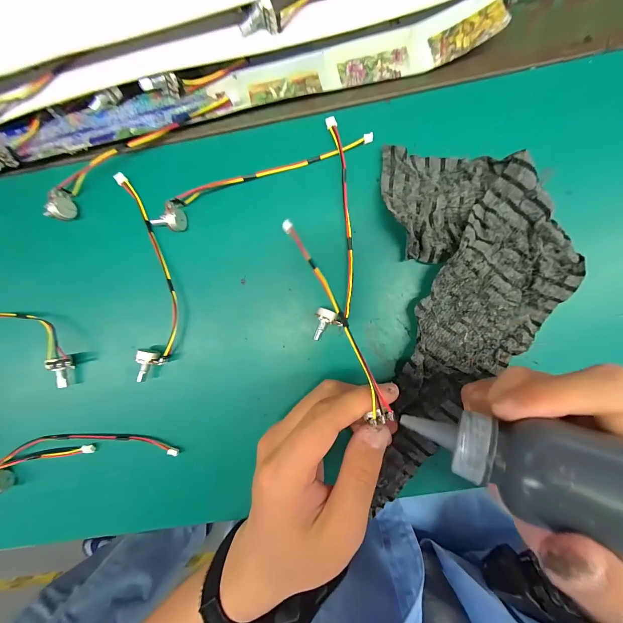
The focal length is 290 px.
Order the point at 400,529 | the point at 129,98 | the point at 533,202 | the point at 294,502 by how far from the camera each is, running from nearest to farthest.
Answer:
the point at 294,502 → the point at 533,202 → the point at 129,98 → the point at 400,529

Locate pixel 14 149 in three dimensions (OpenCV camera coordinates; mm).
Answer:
(-223, -122, 219)

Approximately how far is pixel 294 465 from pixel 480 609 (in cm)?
18.5

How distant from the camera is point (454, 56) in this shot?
0.671ft

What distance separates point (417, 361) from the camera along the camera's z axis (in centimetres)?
20.5

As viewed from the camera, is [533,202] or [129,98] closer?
[533,202]

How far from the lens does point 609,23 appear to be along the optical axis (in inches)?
8.25

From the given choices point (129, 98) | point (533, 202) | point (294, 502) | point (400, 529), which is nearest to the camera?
point (294, 502)

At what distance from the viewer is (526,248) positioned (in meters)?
0.206

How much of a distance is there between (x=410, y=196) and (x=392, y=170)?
0.075 ft

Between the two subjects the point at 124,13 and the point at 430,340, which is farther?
the point at 124,13

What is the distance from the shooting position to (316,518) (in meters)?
0.156

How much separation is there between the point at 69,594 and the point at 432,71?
1.121 meters

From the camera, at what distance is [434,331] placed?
8.51 inches

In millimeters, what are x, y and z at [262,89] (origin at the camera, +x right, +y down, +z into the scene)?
(-36, -165, 215)

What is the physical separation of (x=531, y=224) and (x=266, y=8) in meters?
0.233

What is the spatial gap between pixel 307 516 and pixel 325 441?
41 mm

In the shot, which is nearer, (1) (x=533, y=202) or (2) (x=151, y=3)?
(1) (x=533, y=202)

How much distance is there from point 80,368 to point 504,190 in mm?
354

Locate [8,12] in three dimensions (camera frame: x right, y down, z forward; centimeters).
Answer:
(-21.9, -21.6, 21.0)

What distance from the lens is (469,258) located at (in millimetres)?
203

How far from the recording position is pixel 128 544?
76.3cm

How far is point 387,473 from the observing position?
21.9 centimetres
